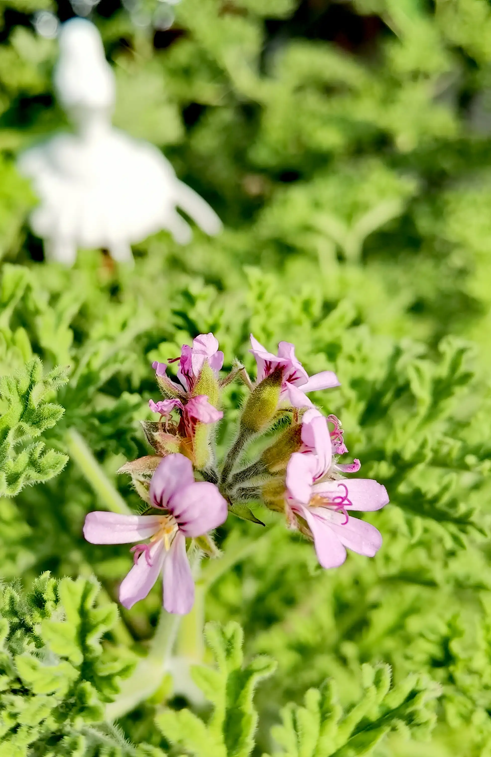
Query: Which one is more in the foreground, the pink flower at column 163, row 534 or the hairy stem at column 160, row 655?
Result: The pink flower.
Query: Distance from the pink flower at column 163, row 534 to the hairy stem at column 160, row 655? No need to be exact.
Result: ~46 mm.
Query: Do you think pixel column 371, row 454 or the flower bud at column 262, row 403 is closer to the camera?
Result: The flower bud at column 262, row 403.
Query: Give an estimate of the distance between the pink petal at column 178, row 578 and the flower cluster at column 229, row 485. No need to be exact.
Result: ~21 mm.
